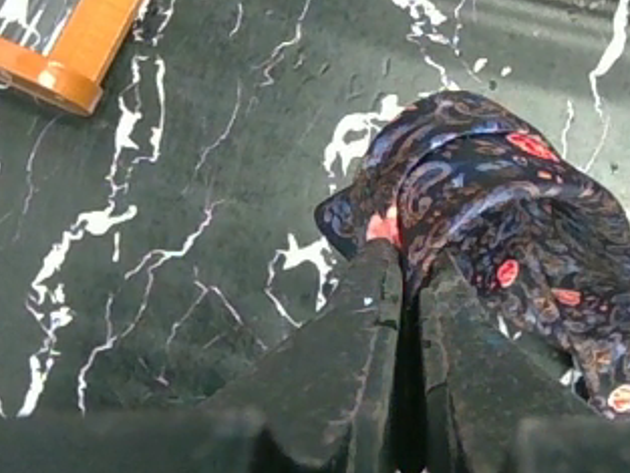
1. What's the camera's distance to pixel (196,107) (centimeters)?
Estimated at 36.6 cm.
2. For this image, is pixel (379,363) less than 20 cm away from the camera?
yes
3. Looking at this photo, what's the depth of pixel (248,55) (centimeters)?
36.8 cm or so.
4. Which one is less deep in the scene, pixel (308,65) or pixel (435,397)?
Closer: pixel (435,397)
5. How far does pixel (308,65) sit from pixel (331,417) (centimeters)?
Looks like 30.2 cm.
6. Find the real distance, not the image one, between pixel (248,55) and pixel (379,363). (in centimeters)
~29.0 cm
7. Could you work out the distance between pixel (196,107) and pixel (381,427) (centimeters)?
Best guess: 29.8 cm.
8. Depth reading at pixel (331,417) (centimeters)?
Maybe 7.9 cm.
